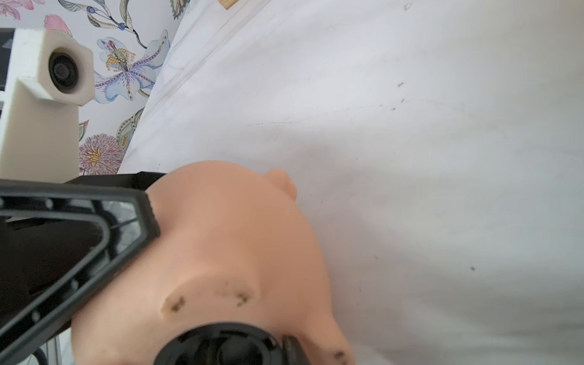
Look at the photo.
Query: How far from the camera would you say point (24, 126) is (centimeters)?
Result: 12.1 cm
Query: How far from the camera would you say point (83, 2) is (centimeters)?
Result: 49.4 cm
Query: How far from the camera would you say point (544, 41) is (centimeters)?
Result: 13.2 cm
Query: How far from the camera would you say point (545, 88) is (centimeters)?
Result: 12.5 cm
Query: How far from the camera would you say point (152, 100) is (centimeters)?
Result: 50.2 cm
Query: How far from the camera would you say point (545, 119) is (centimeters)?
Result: 12.1 cm
